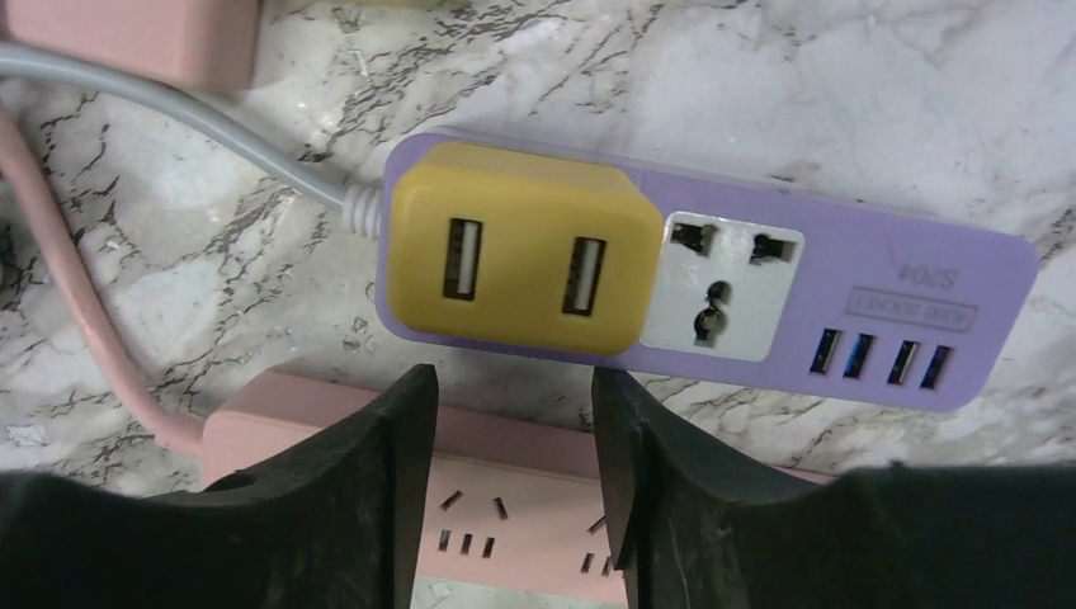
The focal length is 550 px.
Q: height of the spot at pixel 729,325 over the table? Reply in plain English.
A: Its height is 30 millimeters.
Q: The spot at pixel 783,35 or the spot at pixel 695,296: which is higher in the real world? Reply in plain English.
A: The spot at pixel 695,296 is higher.
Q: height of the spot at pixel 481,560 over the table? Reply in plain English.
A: Its height is 28 millimeters.
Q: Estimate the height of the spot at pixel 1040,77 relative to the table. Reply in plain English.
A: It's 0 millimeters up.
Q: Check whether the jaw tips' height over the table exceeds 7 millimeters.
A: Yes.
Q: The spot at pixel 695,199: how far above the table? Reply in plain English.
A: Its height is 28 millimeters.
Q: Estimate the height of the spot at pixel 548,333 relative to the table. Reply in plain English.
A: It's 62 millimeters up.
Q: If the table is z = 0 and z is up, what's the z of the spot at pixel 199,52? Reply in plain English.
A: It's 24 millimeters up.
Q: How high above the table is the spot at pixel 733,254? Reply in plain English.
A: It's 29 millimeters up.
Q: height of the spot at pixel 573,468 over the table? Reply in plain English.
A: Its height is 25 millimeters.
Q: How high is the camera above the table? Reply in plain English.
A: The camera is at 153 millimeters.
